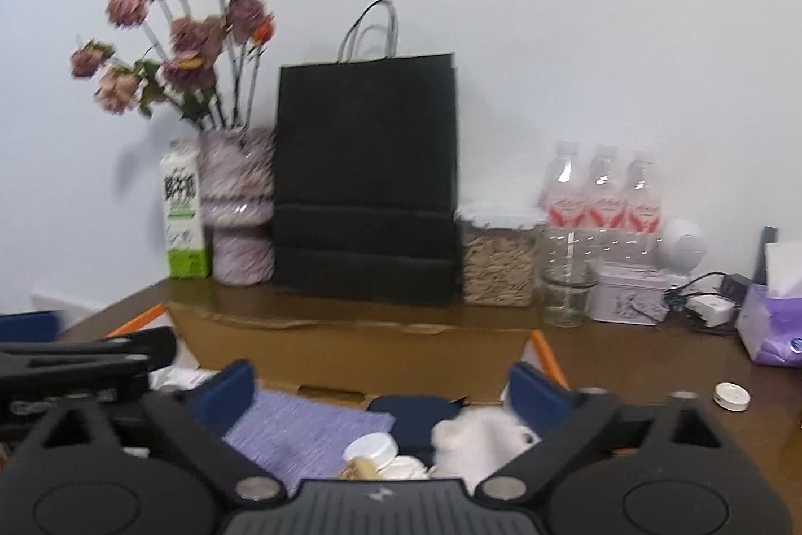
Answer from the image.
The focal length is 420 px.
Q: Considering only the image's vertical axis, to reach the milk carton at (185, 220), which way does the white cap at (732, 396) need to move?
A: Up
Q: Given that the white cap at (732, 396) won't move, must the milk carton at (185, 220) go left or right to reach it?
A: Right
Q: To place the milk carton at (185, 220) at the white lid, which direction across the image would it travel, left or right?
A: Right
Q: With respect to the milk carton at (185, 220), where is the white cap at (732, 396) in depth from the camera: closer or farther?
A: Closer
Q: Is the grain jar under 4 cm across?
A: No
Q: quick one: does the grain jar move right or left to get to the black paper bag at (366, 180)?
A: Left
